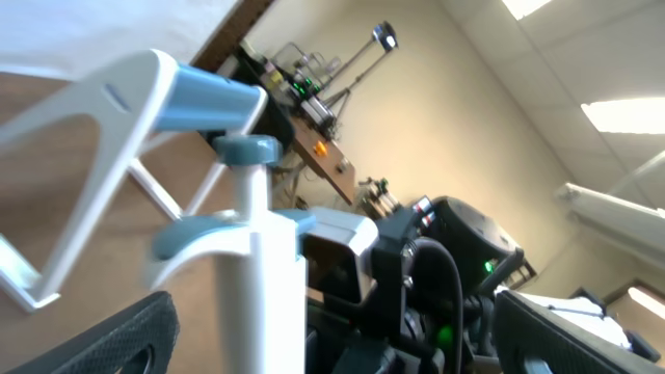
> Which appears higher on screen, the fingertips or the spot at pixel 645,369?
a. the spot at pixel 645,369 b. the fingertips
b
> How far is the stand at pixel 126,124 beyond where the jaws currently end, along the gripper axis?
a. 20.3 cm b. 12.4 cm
a
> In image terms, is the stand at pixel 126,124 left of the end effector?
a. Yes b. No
a
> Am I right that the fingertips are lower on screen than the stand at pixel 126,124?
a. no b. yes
b
